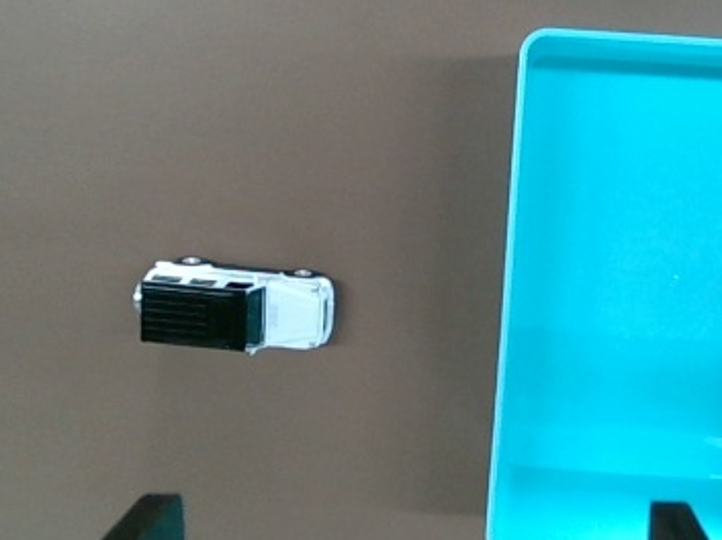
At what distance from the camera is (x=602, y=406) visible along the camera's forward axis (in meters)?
0.56

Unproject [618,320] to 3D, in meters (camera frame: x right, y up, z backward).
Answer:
(0.183, -0.036, -0.545)

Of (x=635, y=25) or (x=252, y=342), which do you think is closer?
(x=635, y=25)

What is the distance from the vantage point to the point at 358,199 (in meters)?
0.56

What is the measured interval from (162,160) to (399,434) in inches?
10.20

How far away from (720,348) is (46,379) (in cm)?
49.5

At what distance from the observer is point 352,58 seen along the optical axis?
1.746 feet

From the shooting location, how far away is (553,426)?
572 mm

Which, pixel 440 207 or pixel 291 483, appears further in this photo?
pixel 291 483

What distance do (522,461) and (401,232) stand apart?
0.632 feet

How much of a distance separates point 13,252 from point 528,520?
16.12 inches

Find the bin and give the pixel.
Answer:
(514,285)

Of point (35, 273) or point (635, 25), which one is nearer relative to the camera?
point (635, 25)

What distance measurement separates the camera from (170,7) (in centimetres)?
54.5

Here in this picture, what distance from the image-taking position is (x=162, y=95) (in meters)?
0.56

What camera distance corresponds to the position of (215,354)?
1.974 ft

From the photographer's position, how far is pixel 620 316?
0.54 meters

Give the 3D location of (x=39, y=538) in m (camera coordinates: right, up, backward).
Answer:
(-0.245, -0.207, -0.662)
